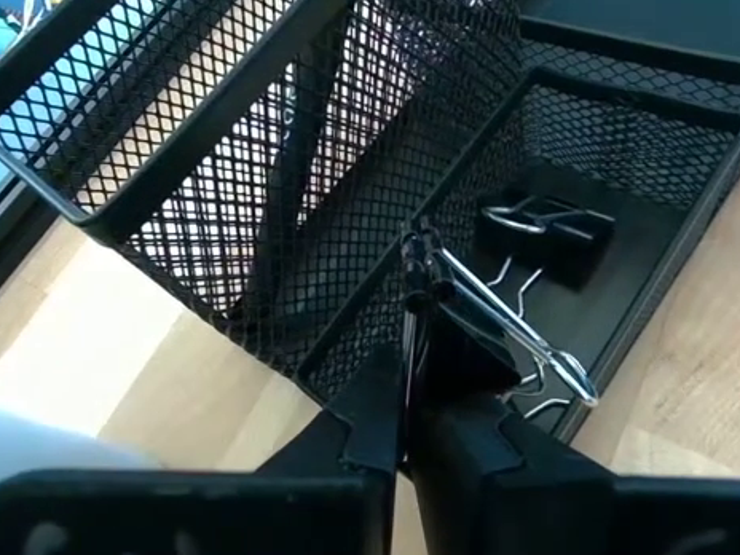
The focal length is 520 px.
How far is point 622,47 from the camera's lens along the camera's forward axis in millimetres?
125

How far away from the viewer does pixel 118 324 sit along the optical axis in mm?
185

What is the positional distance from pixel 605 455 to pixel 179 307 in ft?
0.457

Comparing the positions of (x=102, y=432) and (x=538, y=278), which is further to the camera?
(x=102, y=432)

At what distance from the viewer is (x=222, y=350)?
0.547ft

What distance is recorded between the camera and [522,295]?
0.141 metres

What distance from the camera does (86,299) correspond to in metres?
0.196

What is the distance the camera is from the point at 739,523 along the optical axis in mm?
35

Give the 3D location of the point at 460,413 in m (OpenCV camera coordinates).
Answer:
(0.013, 0.020, 0.075)

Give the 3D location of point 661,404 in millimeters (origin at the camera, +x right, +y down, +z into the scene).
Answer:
(69, 30, 123)

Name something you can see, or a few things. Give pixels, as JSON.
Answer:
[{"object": "organizer", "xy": [316, 166]}, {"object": "clip", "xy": [479, 316]}]

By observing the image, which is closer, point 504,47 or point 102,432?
point 504,47

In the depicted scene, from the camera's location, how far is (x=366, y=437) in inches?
2.60

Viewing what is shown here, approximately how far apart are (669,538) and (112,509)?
3.8 cm

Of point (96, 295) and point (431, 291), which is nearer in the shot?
point (431, 291)

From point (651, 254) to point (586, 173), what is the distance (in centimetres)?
3.2

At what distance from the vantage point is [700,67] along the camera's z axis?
11.7 centimetres

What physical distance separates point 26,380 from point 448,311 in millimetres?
176
